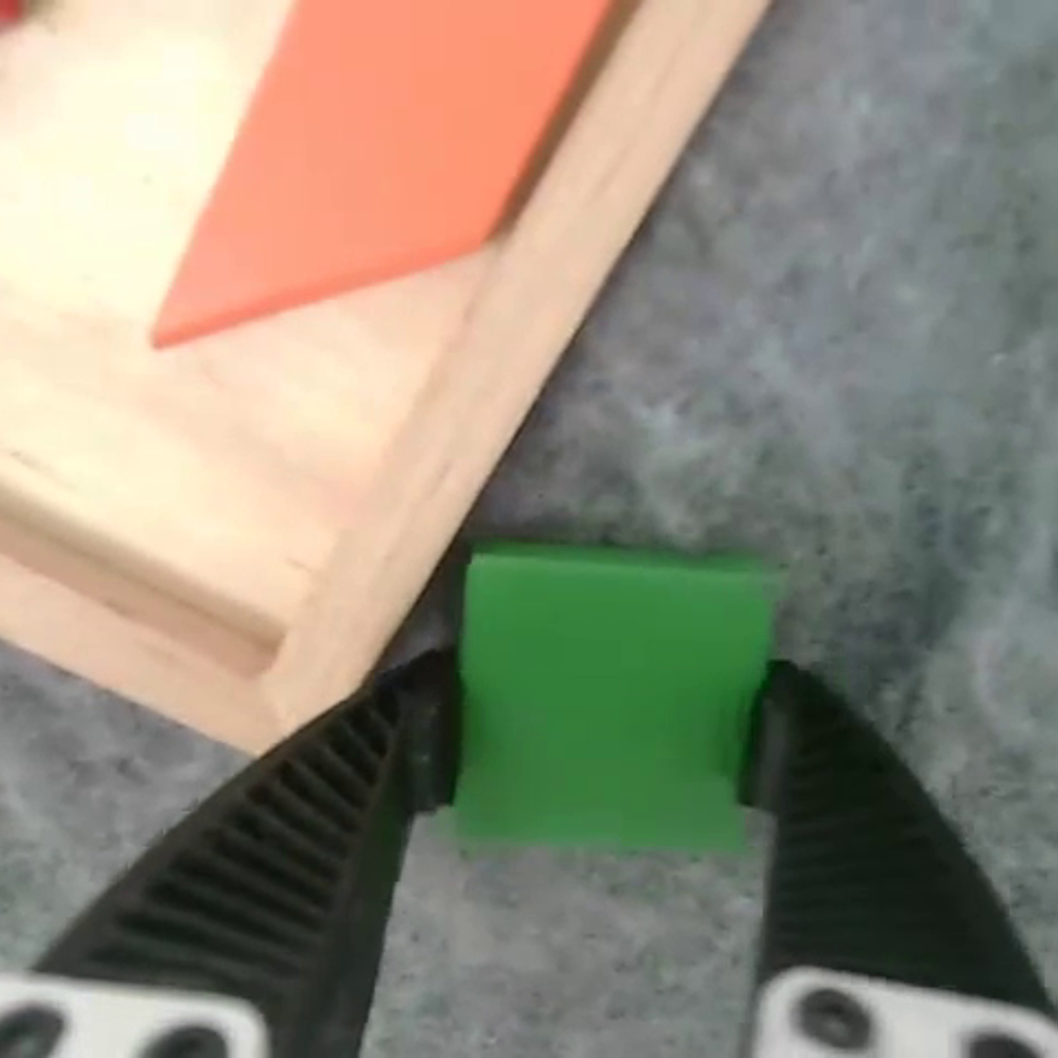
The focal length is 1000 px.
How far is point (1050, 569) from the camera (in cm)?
12.7
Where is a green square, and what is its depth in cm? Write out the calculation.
Pixel: (609, 664)
Edges: (461, 689), (756, 706)
Apparent span = √((756 − 461)² + (706 − 689)²) = 295 px
True span ≈ 3.5 cm
Distance from the camera = focal length × true span / apparent span = 1000 × 3.5 / 295 = 11.9 cm
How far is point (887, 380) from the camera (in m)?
0.120
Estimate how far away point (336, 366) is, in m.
0.116
